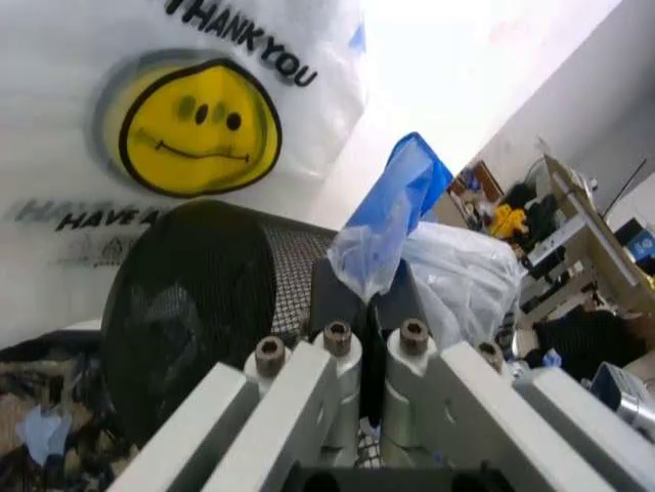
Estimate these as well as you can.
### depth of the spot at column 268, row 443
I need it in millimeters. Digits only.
61

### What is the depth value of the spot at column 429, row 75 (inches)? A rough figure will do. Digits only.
17

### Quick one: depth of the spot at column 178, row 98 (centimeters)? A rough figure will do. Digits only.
26

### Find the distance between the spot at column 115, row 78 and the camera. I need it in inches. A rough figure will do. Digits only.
9

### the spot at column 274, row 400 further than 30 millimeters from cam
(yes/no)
Yes

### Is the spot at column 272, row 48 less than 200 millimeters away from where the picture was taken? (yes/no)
No

